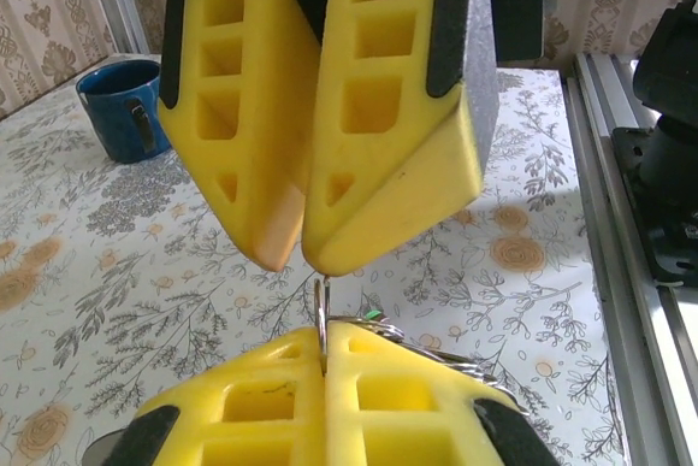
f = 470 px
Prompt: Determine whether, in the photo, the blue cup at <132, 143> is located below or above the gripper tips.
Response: above

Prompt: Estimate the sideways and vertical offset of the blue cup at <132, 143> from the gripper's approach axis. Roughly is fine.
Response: 8 inches to the left; 4 inches down

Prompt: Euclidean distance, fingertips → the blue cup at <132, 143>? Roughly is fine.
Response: 18 inches

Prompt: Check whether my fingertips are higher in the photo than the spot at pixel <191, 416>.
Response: yes

